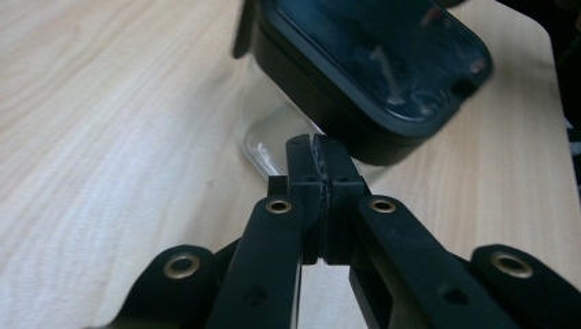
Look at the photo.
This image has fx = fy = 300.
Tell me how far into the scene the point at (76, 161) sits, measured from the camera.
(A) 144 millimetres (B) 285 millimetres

(A) 144 millimetres

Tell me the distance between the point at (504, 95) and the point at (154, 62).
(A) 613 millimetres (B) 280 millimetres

(B) 280 millimetres

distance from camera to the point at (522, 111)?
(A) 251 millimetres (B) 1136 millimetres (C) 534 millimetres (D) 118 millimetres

(A) 251 millimetres

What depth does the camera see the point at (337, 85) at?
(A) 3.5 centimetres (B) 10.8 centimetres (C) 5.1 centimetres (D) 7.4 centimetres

(B) 10.8 centimetres

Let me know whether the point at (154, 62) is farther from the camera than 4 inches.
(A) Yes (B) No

(A) Yes

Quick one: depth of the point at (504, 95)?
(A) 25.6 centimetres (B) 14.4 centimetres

(A) 25.6 centimetres

